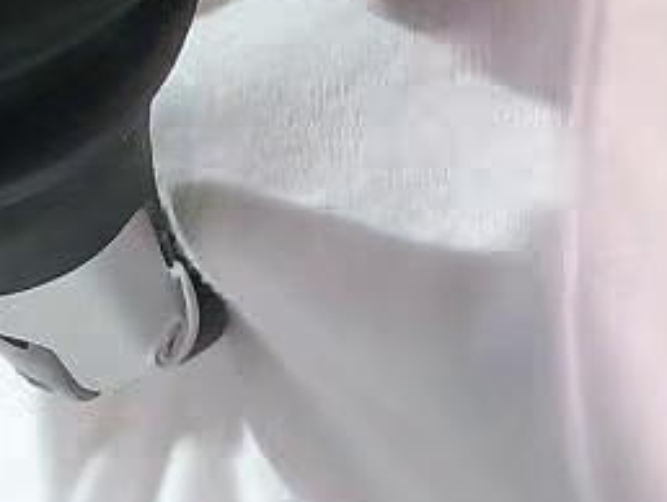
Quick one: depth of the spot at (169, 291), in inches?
The camera is 5in from the spot at (169, 291).
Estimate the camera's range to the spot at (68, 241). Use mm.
I'd say 93mm.
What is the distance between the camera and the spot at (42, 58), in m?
It's about 0.06m away.
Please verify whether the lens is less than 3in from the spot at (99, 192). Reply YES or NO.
NO.
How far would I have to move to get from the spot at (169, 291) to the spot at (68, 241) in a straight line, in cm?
It's about 3cm.
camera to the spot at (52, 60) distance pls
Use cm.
It's about 7cm away.
